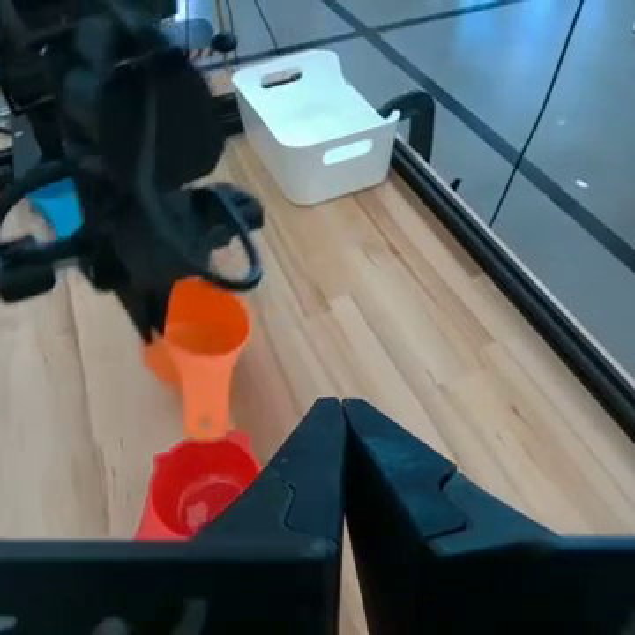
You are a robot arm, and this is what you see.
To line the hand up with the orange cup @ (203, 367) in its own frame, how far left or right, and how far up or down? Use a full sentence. The alignment correction needed for the orange cup @ (203, 367) in the end effector's frame is 7.3 centimetres left and 11.7 centimetres down.
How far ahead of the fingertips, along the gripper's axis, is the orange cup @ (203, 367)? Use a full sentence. The forward distance from the fingertips along the approach axis to the orange cup @ (203, 367) is 27.2 centimetres.
